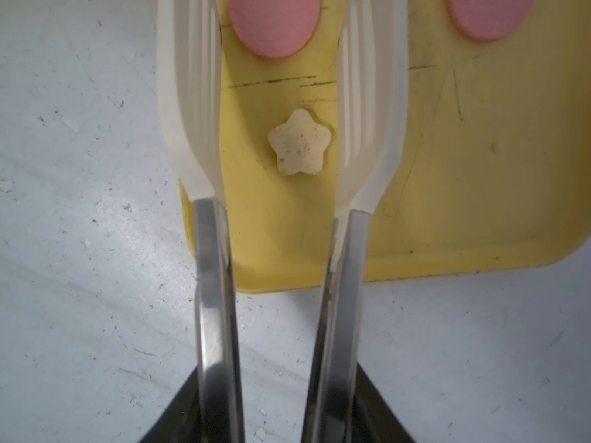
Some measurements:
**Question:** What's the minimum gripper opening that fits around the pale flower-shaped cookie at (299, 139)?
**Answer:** 2.9 cm

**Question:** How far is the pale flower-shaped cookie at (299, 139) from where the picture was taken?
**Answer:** 12.4 cm

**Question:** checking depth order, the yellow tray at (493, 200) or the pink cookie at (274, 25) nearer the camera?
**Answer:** the pink cookie

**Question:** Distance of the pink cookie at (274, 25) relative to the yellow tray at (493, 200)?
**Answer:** 14.4 cm

